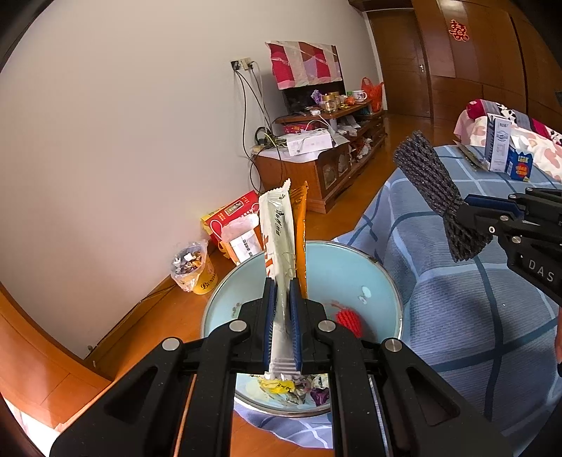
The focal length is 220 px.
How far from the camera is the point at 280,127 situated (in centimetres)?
149.7

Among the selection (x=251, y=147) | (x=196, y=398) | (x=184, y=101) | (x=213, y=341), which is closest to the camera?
(x=196, y=398)

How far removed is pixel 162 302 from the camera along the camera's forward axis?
1.072 meters

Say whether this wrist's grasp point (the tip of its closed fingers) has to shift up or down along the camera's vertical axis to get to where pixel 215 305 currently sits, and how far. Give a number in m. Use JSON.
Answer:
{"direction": "down", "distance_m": 0.059}

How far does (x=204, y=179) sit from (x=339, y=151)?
871 millimetres

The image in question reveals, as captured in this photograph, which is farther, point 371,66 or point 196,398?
point 371,66

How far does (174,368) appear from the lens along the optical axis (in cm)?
5.2

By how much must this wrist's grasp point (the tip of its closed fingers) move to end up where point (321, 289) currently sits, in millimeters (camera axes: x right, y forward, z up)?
(64, 208, -59)

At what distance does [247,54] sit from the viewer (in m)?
1.114

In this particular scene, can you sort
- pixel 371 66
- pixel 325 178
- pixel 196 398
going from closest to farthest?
pixel 196 398 → pixel 325 178 → pixel 371 66

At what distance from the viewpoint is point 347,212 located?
1319mm

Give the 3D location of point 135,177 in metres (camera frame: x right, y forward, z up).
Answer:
(-0.747, 0.895, 0.273)

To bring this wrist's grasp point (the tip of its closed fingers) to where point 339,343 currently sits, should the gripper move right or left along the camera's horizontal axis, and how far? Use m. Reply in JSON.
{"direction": "right", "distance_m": 0.020}

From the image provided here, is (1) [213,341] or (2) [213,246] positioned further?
(2) [213,246]

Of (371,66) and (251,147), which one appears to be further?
(371,66)

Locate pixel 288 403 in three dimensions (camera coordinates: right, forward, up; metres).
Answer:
(0.010, 0.259, -0.266)

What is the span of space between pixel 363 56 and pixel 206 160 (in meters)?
3.081

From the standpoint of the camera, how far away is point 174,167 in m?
1.047

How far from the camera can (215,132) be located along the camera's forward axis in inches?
45.94

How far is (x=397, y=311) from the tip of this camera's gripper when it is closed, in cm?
13.6

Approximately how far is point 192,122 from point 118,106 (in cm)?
45.6

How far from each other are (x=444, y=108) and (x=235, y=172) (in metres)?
3.255

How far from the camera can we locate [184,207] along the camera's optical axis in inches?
45.55

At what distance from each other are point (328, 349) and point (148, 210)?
1.188 metres

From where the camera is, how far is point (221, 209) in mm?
1209

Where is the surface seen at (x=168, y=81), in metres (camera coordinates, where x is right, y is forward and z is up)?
(-0.614, 0.846, 0.813)

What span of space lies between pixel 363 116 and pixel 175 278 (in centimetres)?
193.2
